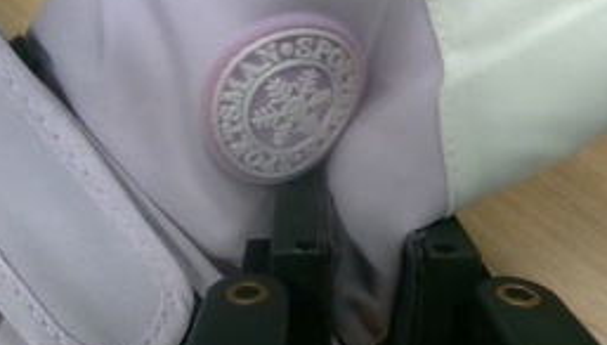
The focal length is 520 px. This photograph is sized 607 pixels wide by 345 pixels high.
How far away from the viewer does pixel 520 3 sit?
7.1 centimetres

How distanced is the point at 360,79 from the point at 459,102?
15 millimetres

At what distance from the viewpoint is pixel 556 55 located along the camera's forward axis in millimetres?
72

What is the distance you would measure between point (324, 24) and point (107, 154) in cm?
3.7

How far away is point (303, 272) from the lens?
71mm

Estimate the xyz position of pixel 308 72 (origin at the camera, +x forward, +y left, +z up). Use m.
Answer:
(0.073, -0.001, 0.014)

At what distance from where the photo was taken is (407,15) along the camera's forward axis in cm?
7.2

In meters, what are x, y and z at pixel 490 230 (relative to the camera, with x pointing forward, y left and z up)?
(0.141, -0.051, -0.016)

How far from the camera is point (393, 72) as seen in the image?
0.075 meters

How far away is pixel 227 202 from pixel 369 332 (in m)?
0.032

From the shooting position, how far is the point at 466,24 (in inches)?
2.81

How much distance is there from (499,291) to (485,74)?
0.100 ft

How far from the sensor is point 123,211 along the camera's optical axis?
75 millimetres

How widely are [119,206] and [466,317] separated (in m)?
0.054

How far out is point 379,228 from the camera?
0.080 meters

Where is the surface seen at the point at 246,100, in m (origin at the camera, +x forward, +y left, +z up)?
(0.073, 0.008, 0.010)

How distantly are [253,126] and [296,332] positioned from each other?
0.030m

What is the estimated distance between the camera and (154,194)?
7.9 centimetres
